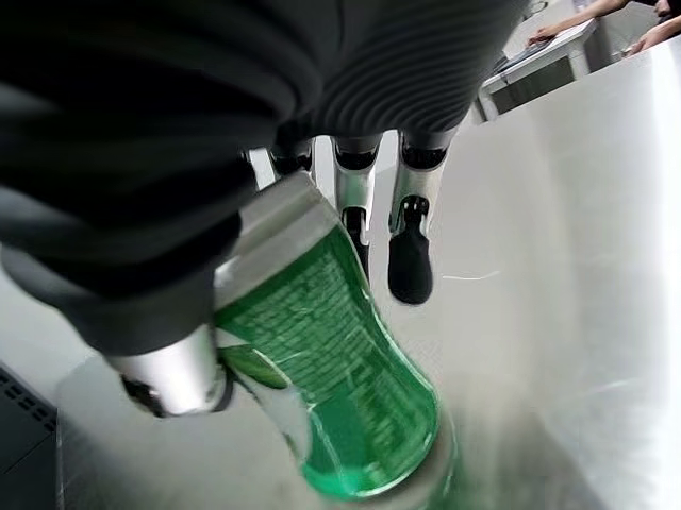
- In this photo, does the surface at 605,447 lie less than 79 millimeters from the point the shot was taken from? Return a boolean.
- false
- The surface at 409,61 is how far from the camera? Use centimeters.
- about 6.2 centimeters
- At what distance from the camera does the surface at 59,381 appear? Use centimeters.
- about 52.9 centimeters
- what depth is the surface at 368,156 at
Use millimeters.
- about 121 millimeters
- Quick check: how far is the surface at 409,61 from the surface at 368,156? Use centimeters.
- about 5.8 centimeters
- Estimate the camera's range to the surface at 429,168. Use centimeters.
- about 10.7 centimeters
